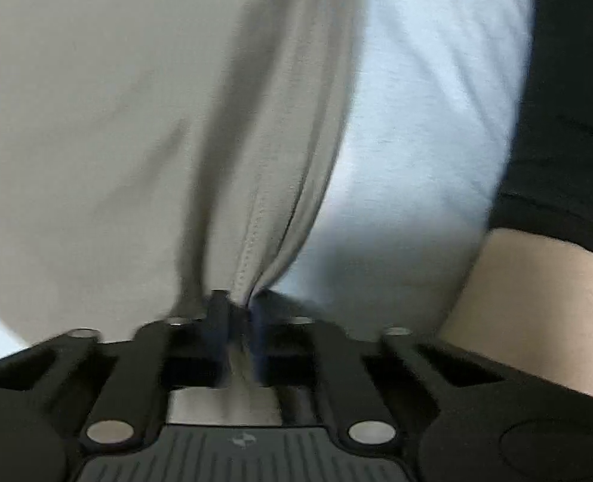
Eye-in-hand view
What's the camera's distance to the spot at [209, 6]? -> 125 mm
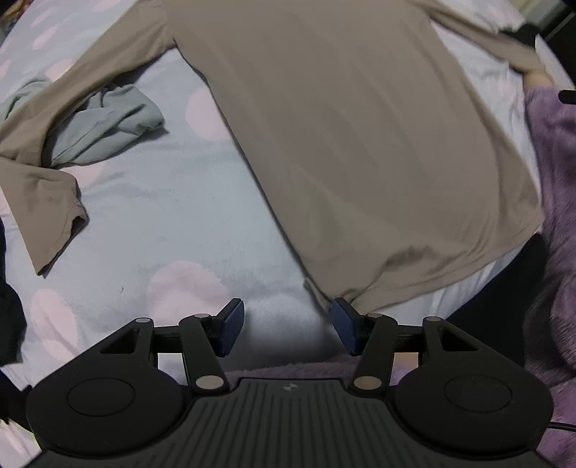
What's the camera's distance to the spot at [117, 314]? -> 168 mm
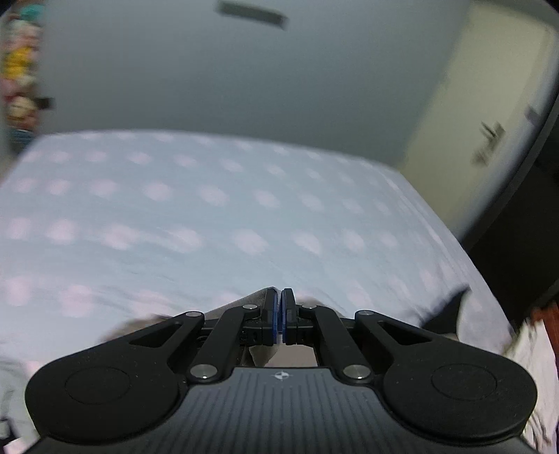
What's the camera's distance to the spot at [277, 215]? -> 643 mm
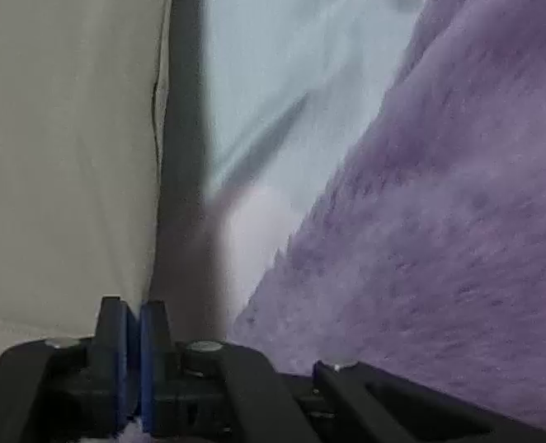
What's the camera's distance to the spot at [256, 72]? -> 250 mm
